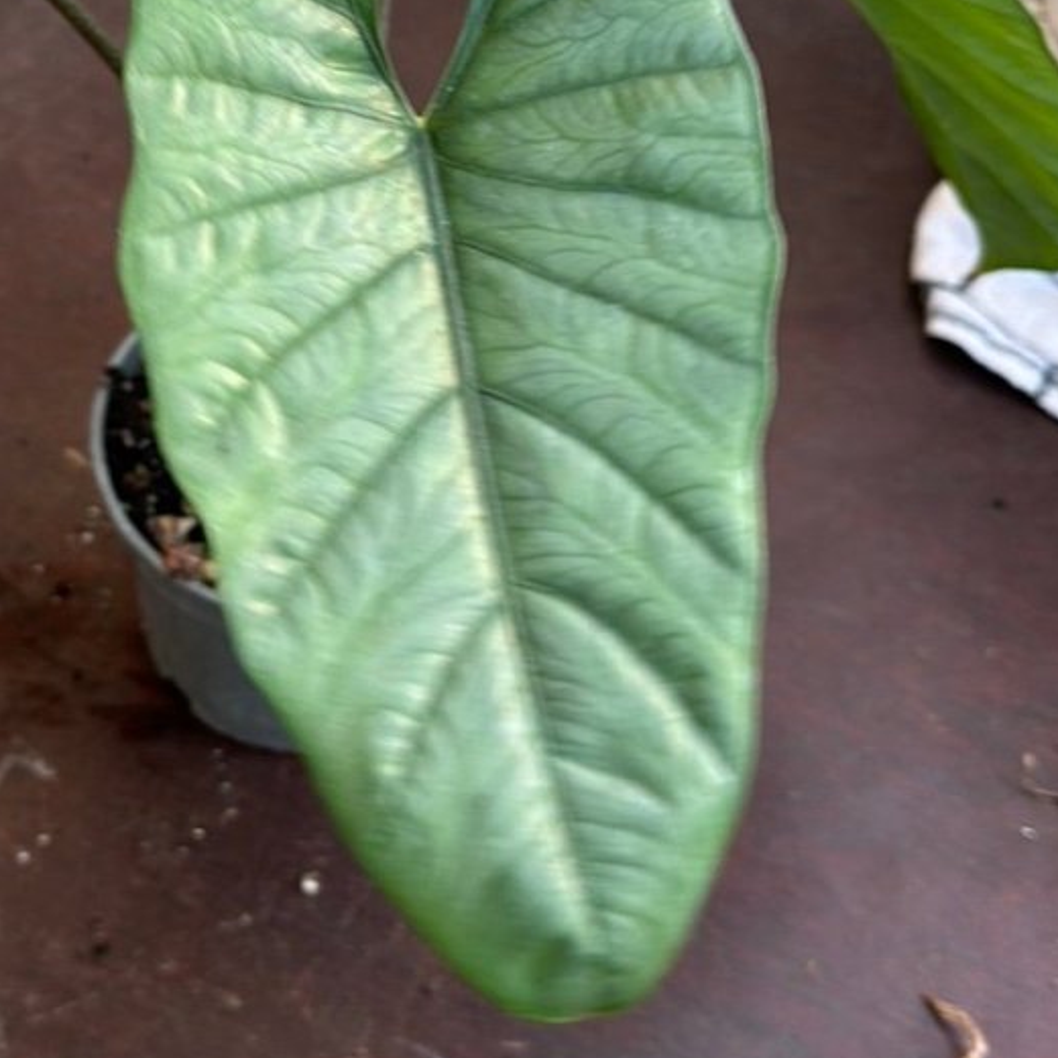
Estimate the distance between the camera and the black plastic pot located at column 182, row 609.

35.1 in

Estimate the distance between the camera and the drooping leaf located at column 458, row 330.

27.9 in

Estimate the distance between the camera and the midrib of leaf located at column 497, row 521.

27.0 in

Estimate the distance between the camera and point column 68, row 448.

40.5 in

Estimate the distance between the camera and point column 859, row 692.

38.0 in

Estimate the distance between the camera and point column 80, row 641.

38.4 in

